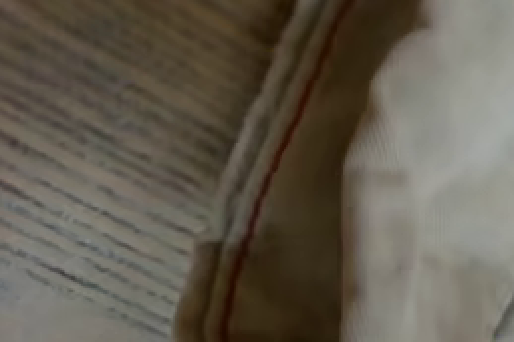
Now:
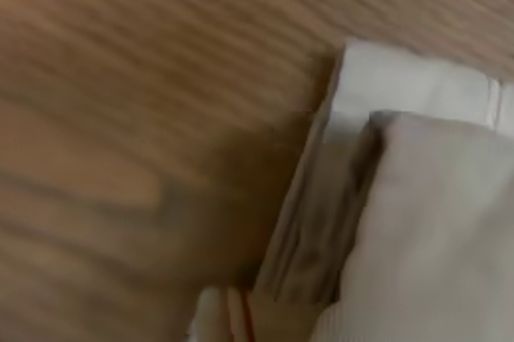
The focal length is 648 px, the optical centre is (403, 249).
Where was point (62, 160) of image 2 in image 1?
out of view
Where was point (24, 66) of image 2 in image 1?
out of view
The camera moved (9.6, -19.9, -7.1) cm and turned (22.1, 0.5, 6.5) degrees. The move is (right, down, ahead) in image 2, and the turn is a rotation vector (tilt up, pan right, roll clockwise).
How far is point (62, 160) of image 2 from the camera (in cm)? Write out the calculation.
Match in image 1: out of view, so can't triangulate
Estimated depth ≈ 16.0 cm
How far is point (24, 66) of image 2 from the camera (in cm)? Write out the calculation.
Match in image 1: out of view, so can't triangulate
Estimated depth ≈ 15.8 cm
